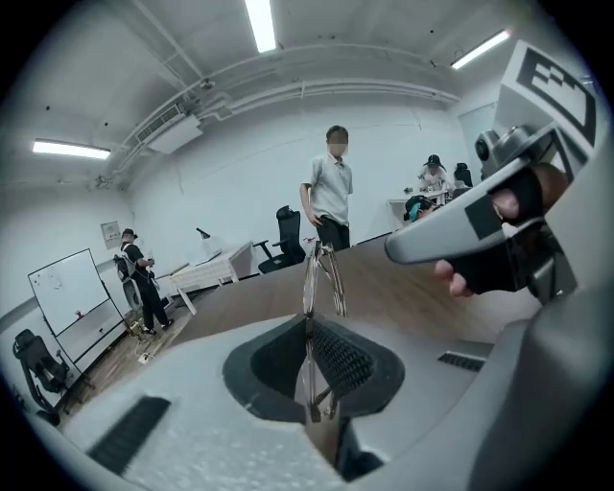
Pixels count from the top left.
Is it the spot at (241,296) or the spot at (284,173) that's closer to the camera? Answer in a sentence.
The spot at (241,296) is closer.

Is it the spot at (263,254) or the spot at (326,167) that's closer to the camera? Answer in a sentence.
The spot at (326,167) is closer.

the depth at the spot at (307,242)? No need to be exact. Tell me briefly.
About 2.2 meters.

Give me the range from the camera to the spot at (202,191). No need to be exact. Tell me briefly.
2.2 meters, roughly.

